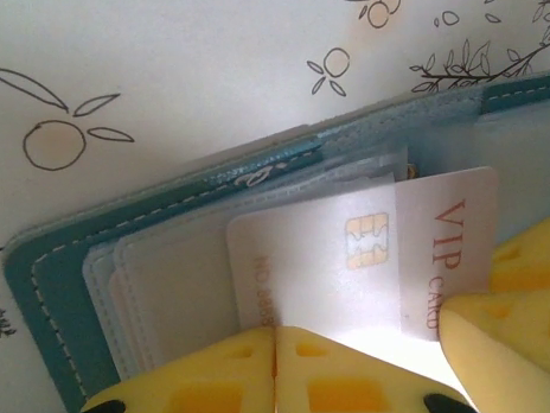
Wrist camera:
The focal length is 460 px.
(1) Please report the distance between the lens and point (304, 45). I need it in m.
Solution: 0.083 meters
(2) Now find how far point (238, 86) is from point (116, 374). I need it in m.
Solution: 0.055 meters
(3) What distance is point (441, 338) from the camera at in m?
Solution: 0.103 meters
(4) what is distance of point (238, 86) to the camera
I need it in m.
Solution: 0.079 meters
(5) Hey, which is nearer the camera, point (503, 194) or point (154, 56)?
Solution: point (154, 56)
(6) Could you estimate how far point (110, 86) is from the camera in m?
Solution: 0.069 meters
